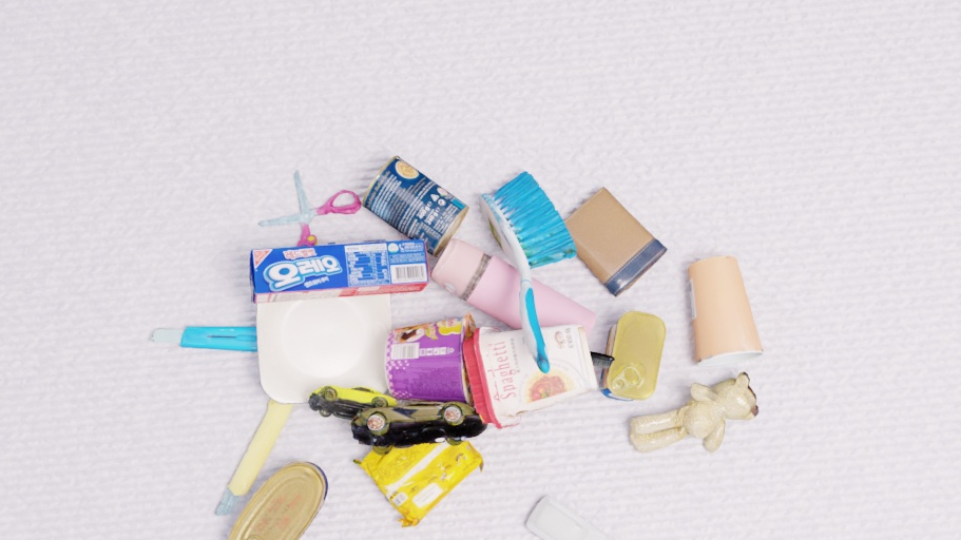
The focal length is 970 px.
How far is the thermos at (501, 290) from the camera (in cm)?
116.6
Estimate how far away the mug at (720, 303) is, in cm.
116.3
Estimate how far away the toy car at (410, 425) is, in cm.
111.6
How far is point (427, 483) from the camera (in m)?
1.141
